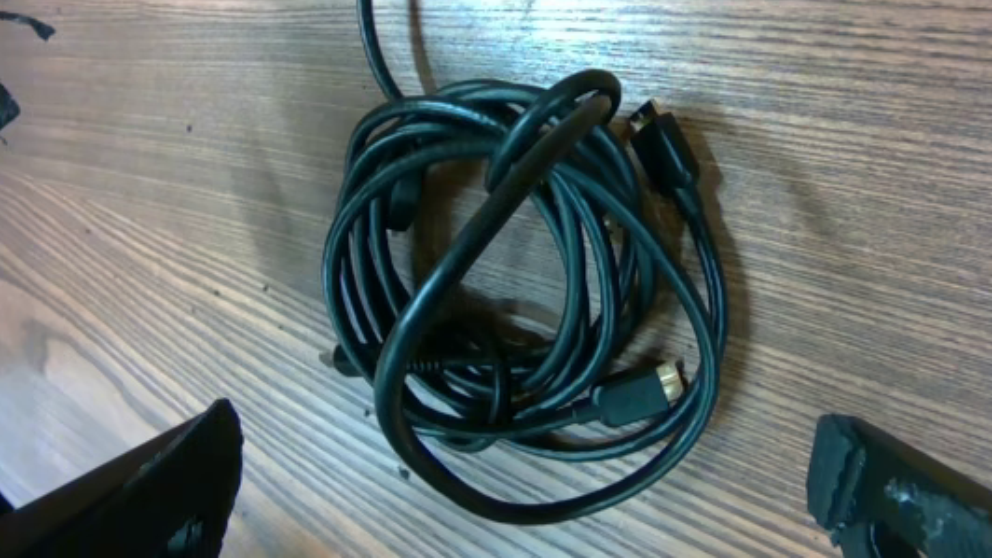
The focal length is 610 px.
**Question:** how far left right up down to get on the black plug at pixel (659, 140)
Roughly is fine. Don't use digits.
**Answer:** right three centimetres / up two centimetres

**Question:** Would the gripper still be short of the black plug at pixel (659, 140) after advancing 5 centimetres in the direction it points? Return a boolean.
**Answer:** true

